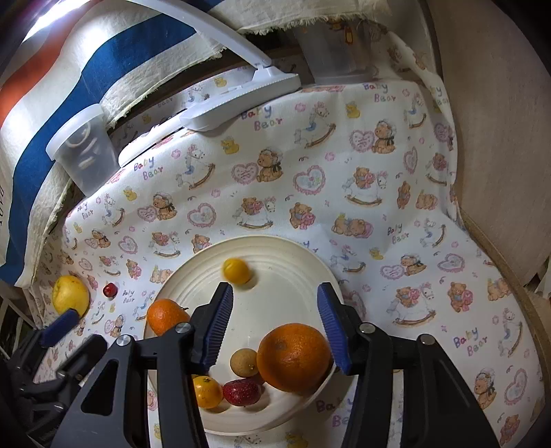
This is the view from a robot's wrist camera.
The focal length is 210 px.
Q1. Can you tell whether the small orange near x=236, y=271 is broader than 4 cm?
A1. no

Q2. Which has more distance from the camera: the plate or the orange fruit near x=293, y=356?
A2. plate

